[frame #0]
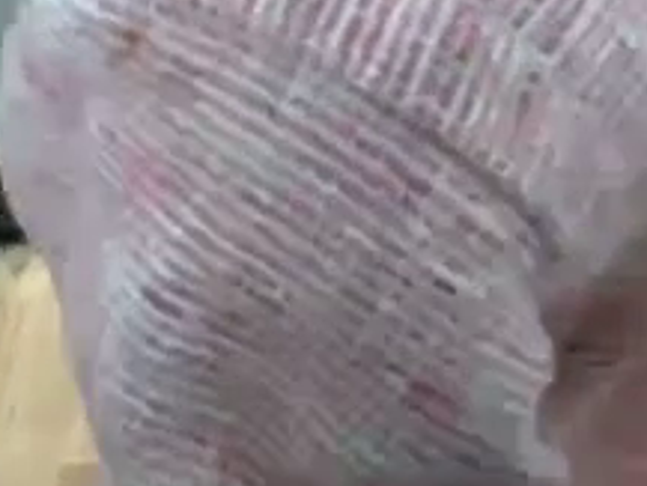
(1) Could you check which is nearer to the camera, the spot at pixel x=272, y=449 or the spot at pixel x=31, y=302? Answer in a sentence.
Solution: Between the spot at pixel x=272, y=449 and the spot at pixel x=31, y=302, the lens is nearest to the spot at pixel x=272, y=449.
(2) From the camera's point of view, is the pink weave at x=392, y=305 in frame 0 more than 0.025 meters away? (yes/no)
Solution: yes
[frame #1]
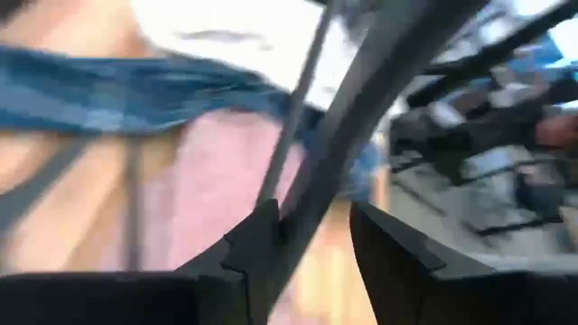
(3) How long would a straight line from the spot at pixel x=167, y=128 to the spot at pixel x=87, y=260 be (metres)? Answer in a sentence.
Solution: A string stretched from the spot at pixel x=167, y=128 to the spot at pixel x=87, y=260 would measure 0.18 meters.
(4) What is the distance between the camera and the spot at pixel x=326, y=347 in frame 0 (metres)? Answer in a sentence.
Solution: The camera sees the spot at pixel x=326, y=347 in frame 0 at a depth of 0.06 meters.
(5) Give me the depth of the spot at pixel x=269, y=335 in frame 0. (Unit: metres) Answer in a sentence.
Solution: The range from the camera to the spot at pixel x=269, y=335 in frame 0 is 0.06 meters.
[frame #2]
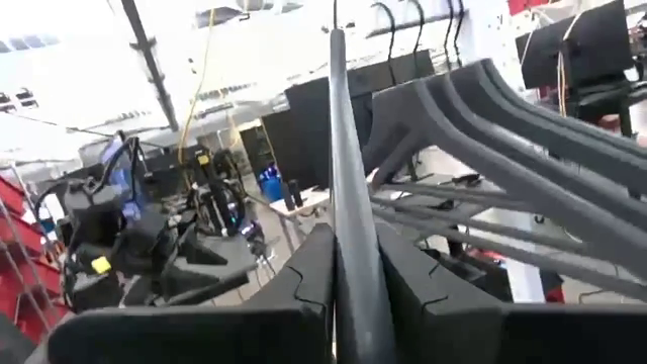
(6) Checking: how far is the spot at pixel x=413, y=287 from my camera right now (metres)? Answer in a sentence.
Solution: In camera coordinates, the spot at pixel x=413, y=287 has a depth of 0.07 meters.
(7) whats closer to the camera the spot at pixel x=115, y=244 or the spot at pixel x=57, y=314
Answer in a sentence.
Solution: Between the spot at pixel x=57, y=314 and the spot at pixel x=115, y=244, the nearer to the camera turns out to be the spot at pixel x=115, y=244.
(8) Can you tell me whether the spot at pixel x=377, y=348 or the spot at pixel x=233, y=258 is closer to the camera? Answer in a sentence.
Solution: Of the spot at pixel x=377, y=348 and the spot at pixel x=233, y=258, the shallower in depth is the spot at pixel x=377, y=348.
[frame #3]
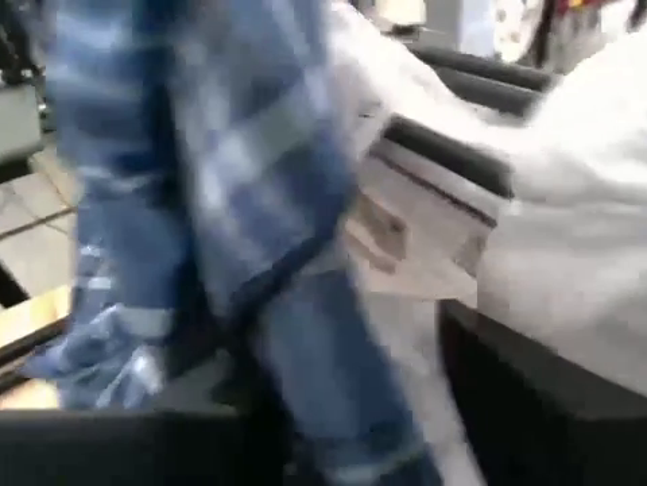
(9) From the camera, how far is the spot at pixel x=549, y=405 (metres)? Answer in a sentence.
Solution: The range from the camera to the spot at pixel x=549, y=405 is 0.06 meters.
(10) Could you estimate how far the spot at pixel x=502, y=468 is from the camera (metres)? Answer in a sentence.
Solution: The distance between the lens and the spot at pixel x=502, y=468 is 0.08 meters.
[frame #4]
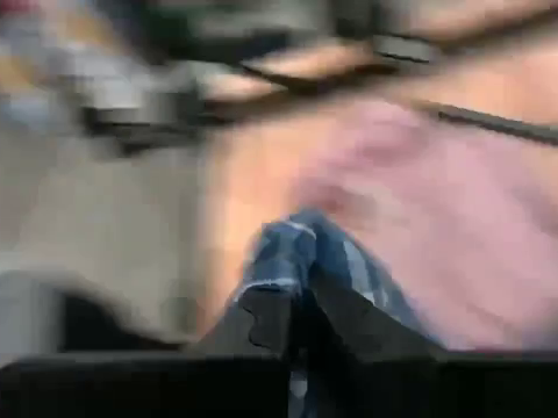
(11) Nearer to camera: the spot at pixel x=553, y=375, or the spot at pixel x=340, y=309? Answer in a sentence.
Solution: Looking at the spot at pixel x=553, y=375 and the spot at pixel x=340, y=309, the camera sits closer to the spot at pixel x=553, y=375.
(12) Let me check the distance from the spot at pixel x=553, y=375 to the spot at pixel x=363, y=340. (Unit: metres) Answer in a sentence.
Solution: The distance separating the spot at pixel x=553, y=375 and the spot at pixel x=363, y=340 is roughly 0.03 meters.
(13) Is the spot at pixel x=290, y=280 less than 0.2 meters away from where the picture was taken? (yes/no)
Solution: yes
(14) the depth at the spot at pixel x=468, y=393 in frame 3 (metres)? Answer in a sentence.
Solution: The range from the camera to the spot at pixel x=468, y=393 in frame 3 is 0.09 meters.
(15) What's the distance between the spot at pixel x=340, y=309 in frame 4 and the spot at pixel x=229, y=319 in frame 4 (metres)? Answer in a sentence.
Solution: The actual distance between the spot at pixel x=340, y=309 in frame 4 and the spot at pixel x=229, y=319 in frame 4 is close to 0.02 meters.
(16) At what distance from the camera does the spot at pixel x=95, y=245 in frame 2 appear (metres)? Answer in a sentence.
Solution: The spot at pixel x=95, y=245 in frame 2 lies at roughly 0.47 meters from the camera.
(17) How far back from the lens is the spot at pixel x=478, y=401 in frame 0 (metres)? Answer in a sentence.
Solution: From where the picture was taken, the spot at pixel x=478, y=401 in frame 0 is about 0.06 meters away.
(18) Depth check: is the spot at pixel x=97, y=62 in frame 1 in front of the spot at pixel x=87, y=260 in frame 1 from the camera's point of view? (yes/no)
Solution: no
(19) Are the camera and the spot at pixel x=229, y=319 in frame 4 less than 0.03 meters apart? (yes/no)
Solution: no
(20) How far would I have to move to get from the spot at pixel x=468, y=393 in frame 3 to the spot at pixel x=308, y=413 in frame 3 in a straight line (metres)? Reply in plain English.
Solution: Straight-line distance, the spot at pixel x=468, y=393 in frame 3 to the spot at pixel x=308, y=413 in frame 3: 0.04 meters.
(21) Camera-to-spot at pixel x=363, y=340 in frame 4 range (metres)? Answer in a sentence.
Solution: The estimated depth of the spot at pixel x=363, y=340 in frame 4 from the camera is 0.06 meters.
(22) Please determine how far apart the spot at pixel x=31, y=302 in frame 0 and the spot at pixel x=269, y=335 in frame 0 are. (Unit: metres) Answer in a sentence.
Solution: A straight line from the spot at pixel x=31, y=302 in frame 0 to the spot at pixel x=269, y=335 in frame 0 would be 0.73 meters long.
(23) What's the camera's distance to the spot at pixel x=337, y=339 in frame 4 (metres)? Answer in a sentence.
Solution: From the lens, the spot at pixel x=337, y=339 in frame 4 is about 0.07 meters away.
